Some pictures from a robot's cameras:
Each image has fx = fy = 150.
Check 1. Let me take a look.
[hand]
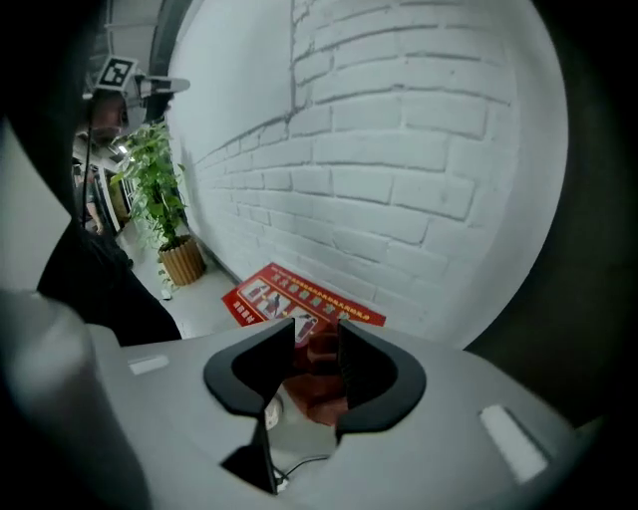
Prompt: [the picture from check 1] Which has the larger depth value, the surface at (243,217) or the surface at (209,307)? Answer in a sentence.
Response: The farther one is the surface at (209,307).

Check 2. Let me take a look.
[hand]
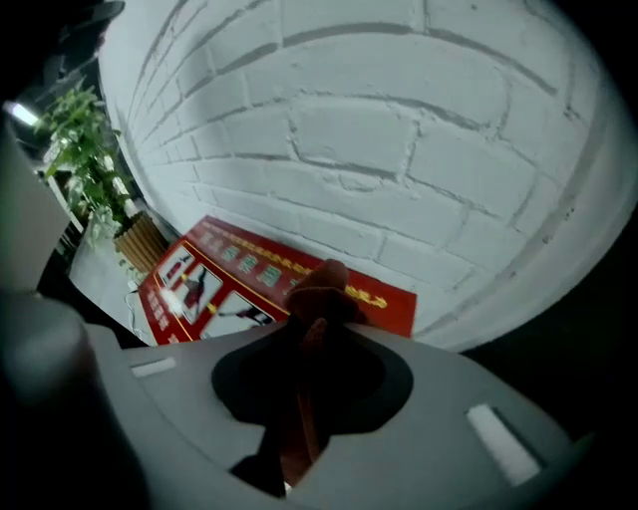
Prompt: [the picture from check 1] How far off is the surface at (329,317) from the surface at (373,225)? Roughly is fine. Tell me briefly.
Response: Somewhere around 7 in.

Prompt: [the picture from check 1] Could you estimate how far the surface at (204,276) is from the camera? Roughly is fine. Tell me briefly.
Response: Roughly 48 in from the viewpoint.

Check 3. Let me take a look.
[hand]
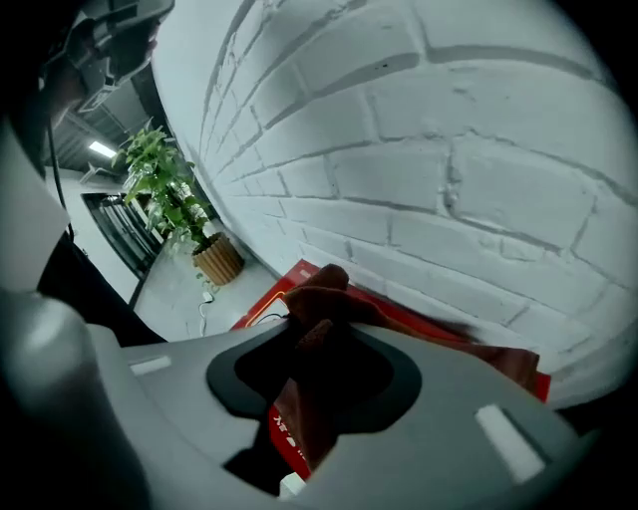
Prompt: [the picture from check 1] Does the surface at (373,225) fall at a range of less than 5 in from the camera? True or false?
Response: false

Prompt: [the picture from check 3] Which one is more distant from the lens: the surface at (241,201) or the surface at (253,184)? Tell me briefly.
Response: Farther: the surface at (241,201)

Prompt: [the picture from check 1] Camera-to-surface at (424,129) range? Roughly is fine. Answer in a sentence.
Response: It's 6 in away.

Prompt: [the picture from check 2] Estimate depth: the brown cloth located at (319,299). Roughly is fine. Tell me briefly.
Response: 4 in or so.

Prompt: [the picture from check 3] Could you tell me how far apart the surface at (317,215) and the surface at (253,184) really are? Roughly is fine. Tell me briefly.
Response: Somewhere around 10 in.

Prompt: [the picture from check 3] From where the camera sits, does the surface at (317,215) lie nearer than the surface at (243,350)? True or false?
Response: false

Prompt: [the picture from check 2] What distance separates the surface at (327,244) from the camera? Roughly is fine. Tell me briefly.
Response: Somewhere near 9 in.

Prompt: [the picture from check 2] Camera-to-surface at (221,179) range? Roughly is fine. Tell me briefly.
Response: Maybe 9 in.

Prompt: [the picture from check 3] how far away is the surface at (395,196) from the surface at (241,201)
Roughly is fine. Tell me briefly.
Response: Looks like 24 in.

